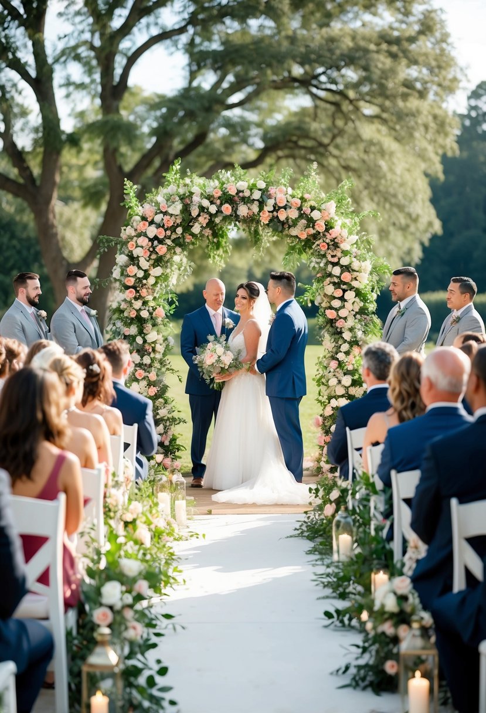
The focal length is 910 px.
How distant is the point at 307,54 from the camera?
65.1ft

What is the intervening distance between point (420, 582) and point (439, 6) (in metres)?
20.6

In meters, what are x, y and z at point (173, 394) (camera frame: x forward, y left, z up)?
(24.12, 1.84, -1.01)

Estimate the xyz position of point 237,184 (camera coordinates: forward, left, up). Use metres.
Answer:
(9.59, 0.06, 1.81)

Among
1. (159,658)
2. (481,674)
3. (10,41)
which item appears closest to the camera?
(481,674)

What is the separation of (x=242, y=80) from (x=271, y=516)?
44.6 ft

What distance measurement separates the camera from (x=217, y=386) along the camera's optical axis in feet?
32.7

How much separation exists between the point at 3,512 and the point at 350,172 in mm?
19012

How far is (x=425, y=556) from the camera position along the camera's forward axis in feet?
12.7

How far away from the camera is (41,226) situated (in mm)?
20328

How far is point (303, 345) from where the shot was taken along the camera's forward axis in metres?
9.67

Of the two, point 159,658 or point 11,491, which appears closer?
point 11,491

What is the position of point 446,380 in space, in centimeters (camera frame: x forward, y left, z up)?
(409, -92, -11)

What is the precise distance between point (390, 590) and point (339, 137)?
61.0 ft

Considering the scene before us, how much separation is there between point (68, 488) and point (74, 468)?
0.09 meters

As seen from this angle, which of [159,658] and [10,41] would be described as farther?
[10,41]

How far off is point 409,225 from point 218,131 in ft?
16.4

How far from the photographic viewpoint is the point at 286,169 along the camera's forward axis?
31.5 ft

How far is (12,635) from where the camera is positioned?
10.8 ft

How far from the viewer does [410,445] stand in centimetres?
432

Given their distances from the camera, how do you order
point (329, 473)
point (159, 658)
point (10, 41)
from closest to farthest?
1. point (159, 658)
2. point (329, 473)
3. point (10, 41)

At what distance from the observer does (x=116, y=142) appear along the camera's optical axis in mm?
18266

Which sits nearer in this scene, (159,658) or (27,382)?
(27,382)
